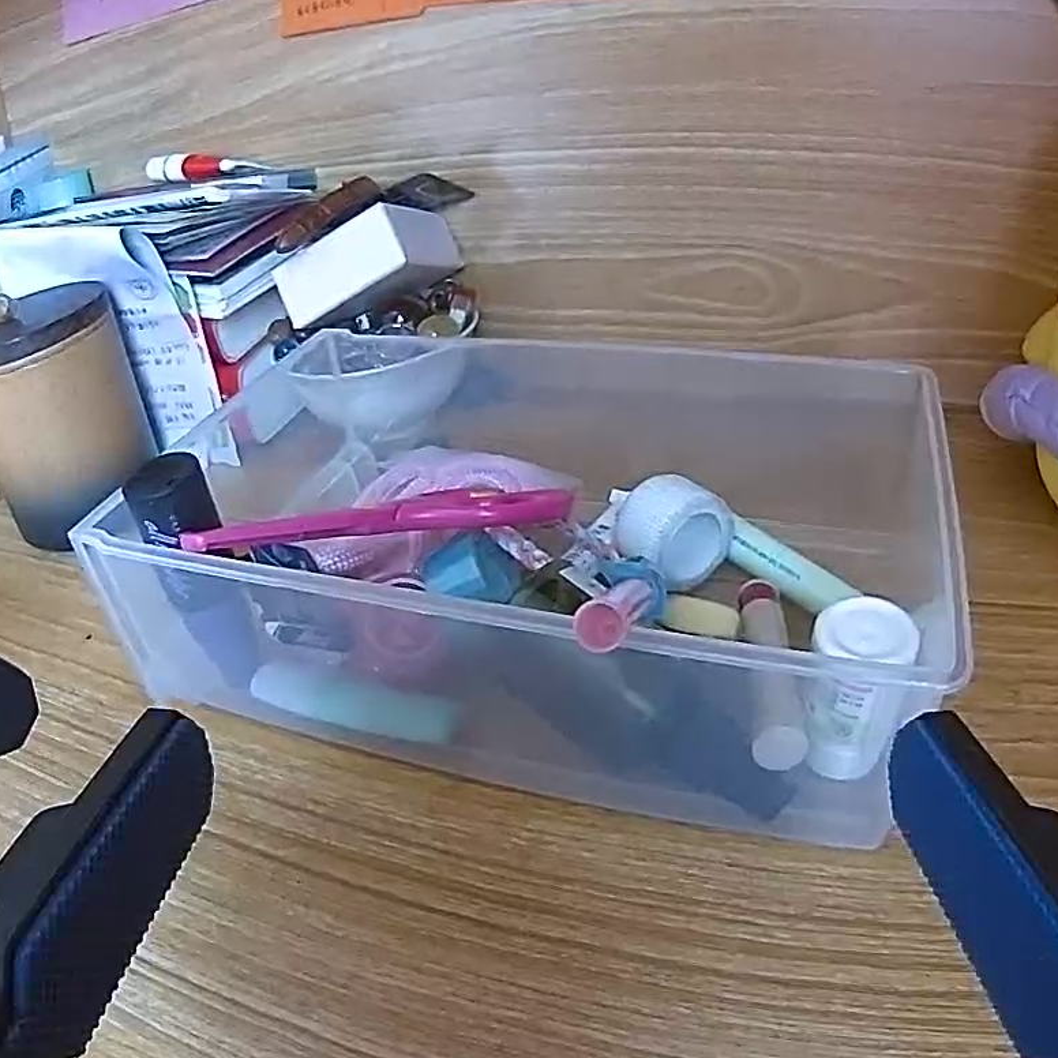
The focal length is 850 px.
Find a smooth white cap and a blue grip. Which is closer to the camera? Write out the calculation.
Smooth white cap: at (671, 524), depth ≈ 28.5 cm
Blue grip: at (1042, 972), depth ≈ 5.8 cm
Compare the depths: 5.8 < 28.5
Closer: blue grip
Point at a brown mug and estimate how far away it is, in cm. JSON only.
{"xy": [42, 401], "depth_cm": 33.2}
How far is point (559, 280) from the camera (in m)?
0.44
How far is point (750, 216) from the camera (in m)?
0.39
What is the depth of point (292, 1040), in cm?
17.3
